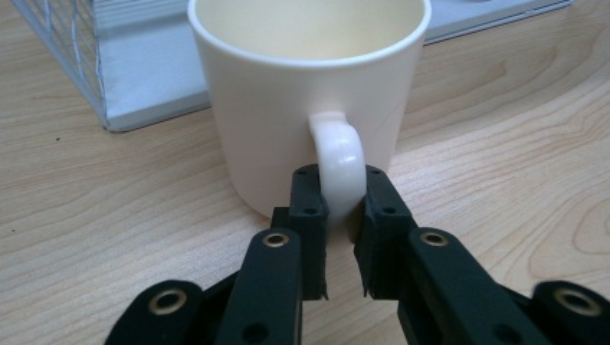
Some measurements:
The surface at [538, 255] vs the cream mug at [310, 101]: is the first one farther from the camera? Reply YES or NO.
YES

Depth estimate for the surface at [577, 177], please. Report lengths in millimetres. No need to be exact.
Around 175 millimetres.

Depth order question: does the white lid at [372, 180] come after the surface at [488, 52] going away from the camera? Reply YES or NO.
The camera can't see the white lid from here.

